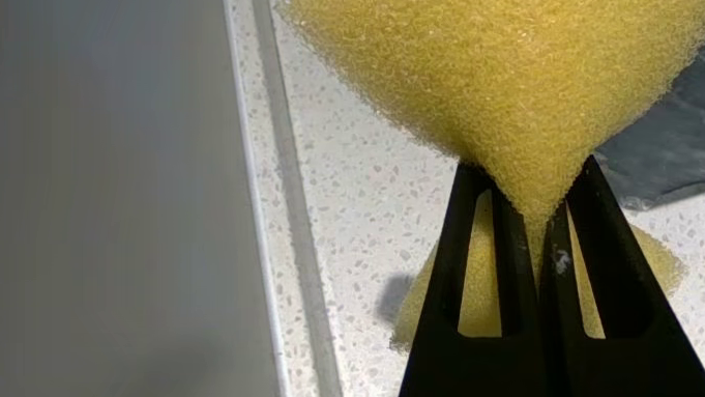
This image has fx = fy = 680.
Between the surface at <284, 294> and the surface at <325, 86>, the one that comes first in depth is the surface at <284, 294>.
In this image, the depth of the surface at <362, 210> is roughly 36.6 cm.
The camera is separated from the surface at <286, 187> by 34.3 cm.
The range from the camera to the surface at <245, 78> is 36.5 cm.
The surface at <341, 301> has a depth from the camera of 34.9 cm.
The depth of the surface at <297, 190> is 36.3 cm.
